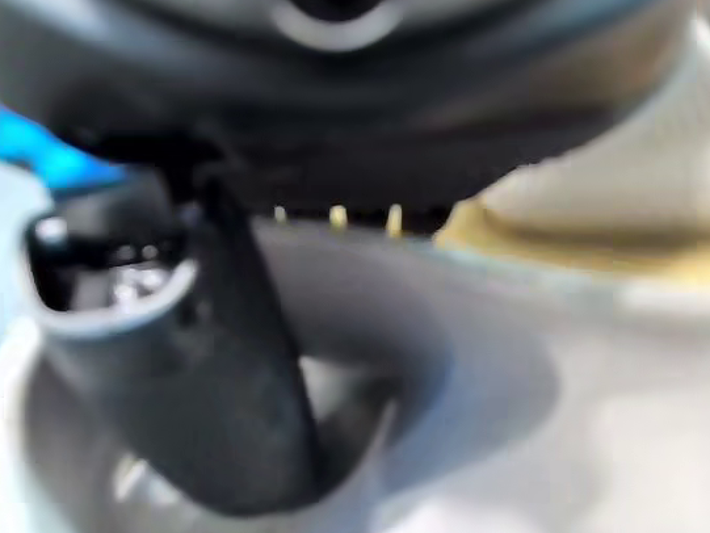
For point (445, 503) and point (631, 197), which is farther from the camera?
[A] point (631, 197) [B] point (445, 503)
A
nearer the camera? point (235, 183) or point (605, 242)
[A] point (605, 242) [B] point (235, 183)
B
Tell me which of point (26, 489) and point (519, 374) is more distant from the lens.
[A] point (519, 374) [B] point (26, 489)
A
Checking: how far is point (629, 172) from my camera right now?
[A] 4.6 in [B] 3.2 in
A
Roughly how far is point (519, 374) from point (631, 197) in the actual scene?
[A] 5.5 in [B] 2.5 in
B
